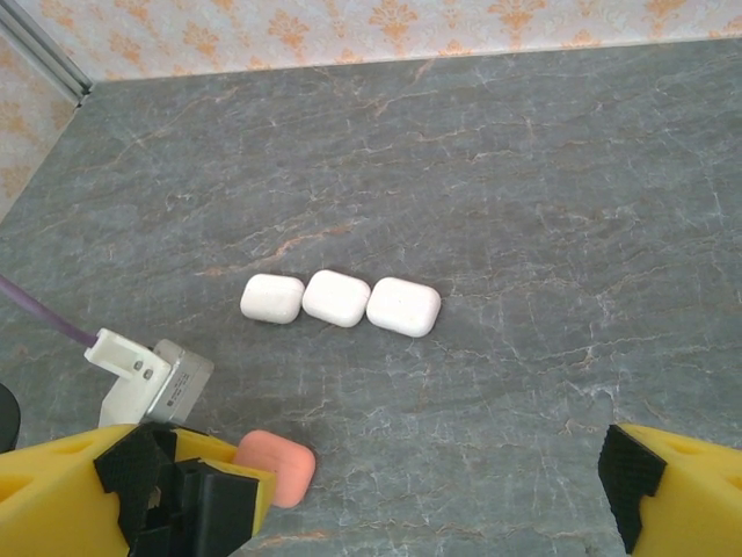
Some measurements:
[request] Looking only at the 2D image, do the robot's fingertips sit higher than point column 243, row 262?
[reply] no
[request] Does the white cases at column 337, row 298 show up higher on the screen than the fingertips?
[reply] yes
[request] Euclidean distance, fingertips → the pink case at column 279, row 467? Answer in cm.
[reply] 26.6
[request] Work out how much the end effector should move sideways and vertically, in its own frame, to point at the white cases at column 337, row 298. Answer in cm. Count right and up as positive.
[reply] [-3.3, -11.8]
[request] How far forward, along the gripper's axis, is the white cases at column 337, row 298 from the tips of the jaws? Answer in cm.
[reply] 27.6
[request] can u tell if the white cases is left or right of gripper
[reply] left
